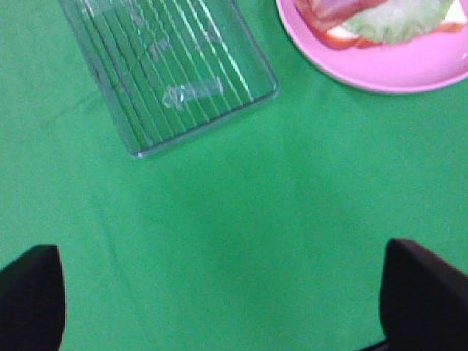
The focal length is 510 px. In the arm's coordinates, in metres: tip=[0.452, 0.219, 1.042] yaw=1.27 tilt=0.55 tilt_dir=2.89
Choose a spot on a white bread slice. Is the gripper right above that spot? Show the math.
White bread slice: at (339, 38)
Spot straight below the gripper: (223, 252)
Gap right in the picture ≈ 0.100 m
Gap up in the picture ≈ 0.183 m
Picture right, in the arm's axes = (cos(yaw), sin(yaw)) = (cos(1.27), sin(1.27)) = (0.296, 0.955)
Picture up, in the arm's axes = (-sin(yaw), cos(yaw)) = (-0.955, 0.296)
Move = gap right * picture right + gap up * picture up = 0.100 * (0.296, 0.955) + 0.183 * (-0.955, 0.296) = (-0.145, 0.150) m
New position = tip + move = (0.452, 0.219) + (-0.145, 0.150) = (0.307, 0.369) m
Distance to move = sqrt((-0.145)^2 + 0.150^2) = 0.209 m
Lined up (within 0.02 m)? 0.209 >= 0.02, so no
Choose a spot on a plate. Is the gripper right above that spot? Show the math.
Plate: at (429, 62)
Spot straight below the gripper: (223, 252)
Gap right in the picture ≈ 0.182 m
Gap up in the picture ≈ 0.166 m
Picture right, in the arm's axes = (cos(yaw), sin(yaw)) = (cos(1.27), sin(1.27)) = (0.296, 0.955)
Picture up, in the arm's axes = (-sin(yaw), cos(yaw)) = (-0.955, 0.296)
Move = gap right * picture right + gap up * picture up = 0.182 * (0.296, 0.955) + 0.166 * (-0.955, 0.296) = (-0.105, 0.223) m
New position = tip + move = (0.452, 0.219) + (-0.105, 0.223) = (0.347, 0.442) m
Distance to move = sqrt((-0.105)^2 + 0.223^2) = 0.246 m
Lined up (within 0.02 m)? 0.246 >= 0.02, so no
